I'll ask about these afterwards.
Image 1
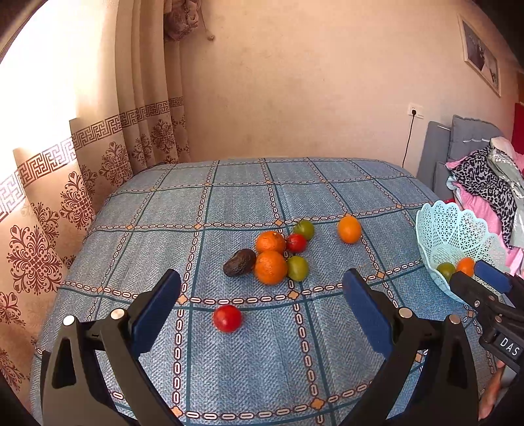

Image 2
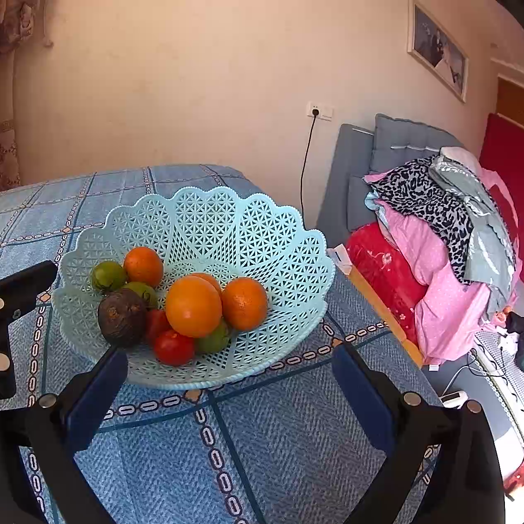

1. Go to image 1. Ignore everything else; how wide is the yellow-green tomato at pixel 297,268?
2.5 centimetres
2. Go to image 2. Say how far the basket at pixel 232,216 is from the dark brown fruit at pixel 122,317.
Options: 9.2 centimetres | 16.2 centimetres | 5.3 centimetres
16.2 centimetres
